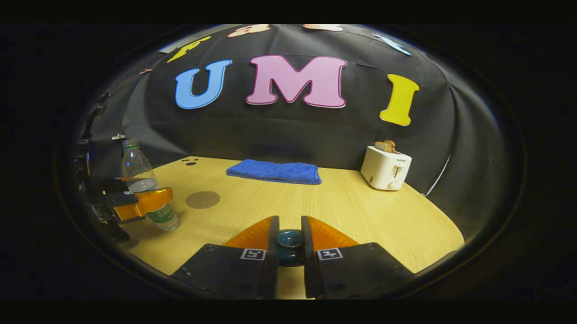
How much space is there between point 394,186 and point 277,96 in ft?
1.951

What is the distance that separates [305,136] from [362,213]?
408 millimetres

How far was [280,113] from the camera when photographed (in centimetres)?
55.2

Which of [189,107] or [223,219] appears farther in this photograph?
[189,107]

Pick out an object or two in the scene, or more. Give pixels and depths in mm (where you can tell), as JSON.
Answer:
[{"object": "white toaster", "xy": [385, 168], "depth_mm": 415}, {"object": "round brown coaster", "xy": [203, 199], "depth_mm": 348}, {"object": "dark teacup lid", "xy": [290, 252], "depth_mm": 91}, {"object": "bottle", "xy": [135, 168]}, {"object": "folded blue towel", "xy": [273, 172], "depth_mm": 554}]

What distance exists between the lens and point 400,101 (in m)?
0.422

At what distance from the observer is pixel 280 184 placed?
491mm

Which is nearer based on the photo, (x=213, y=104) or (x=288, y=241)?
(x=288, y=241)

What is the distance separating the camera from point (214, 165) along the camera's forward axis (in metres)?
0.613

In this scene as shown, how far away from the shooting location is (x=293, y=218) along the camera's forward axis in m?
0.310

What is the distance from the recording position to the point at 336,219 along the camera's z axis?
306 mm

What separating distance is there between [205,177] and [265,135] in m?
0.320

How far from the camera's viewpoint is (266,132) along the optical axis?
0.602m

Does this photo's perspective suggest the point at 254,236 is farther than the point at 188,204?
No

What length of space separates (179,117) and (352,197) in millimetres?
934

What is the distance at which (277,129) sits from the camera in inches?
23.21

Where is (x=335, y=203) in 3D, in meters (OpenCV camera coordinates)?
(0.130, 0.121, 0.379)

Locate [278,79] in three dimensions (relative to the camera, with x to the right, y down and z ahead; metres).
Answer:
(-0.044, -0.392, 0.478)
